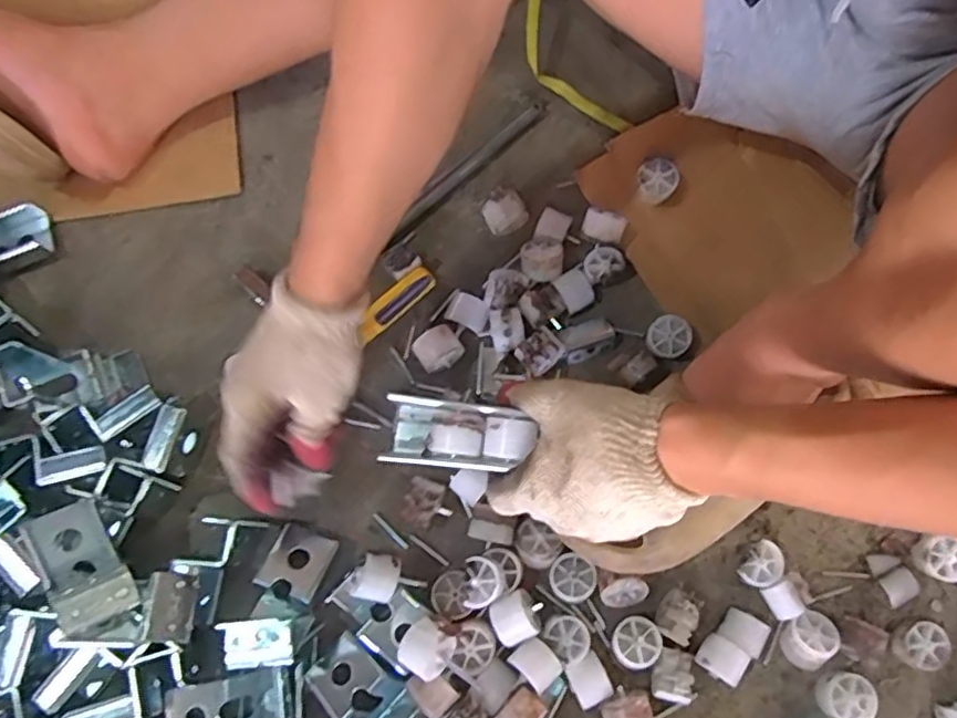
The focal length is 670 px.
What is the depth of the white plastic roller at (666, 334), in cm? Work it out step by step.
Edge pixels: (644, 336), (693, 336)
True size ≈ 4.1 cm
Size in the image = 693 - 644 = 49 px
Distance = focal length · true size / size in the image = 670 · 4.1 / 49 = 56.1 cm
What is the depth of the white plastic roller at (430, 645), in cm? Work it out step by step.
Edge pixels: (439, 622), (405, 668)
True size ≈ 4.0 cm
Size in the image = √((439 - 405)² + (668 - 622)²) = 57 px
Distance = focal length · true size / size in the image = 670 · 4.0 / 57 = 47.0 cm
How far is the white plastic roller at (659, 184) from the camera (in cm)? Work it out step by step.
Edge pixels: (657, 157), (657, 205)
True size ≈ 4.2 cm
Size in the image = 205 - 157 = 48 px
Distance = focal length · true size / size in the image = 670 · 4.2 / 48 = 58.6 cm
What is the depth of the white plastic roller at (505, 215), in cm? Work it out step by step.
Edge pixels: (492, 190), (515, 231)
True size ≈ 4.0 cm
Size in the image = √((515 - 492)² + (231 - 190)²) = 47 px
Distance = focal length · true size / size in the image = 670 · 4.0 / 47 = 57.0 cm
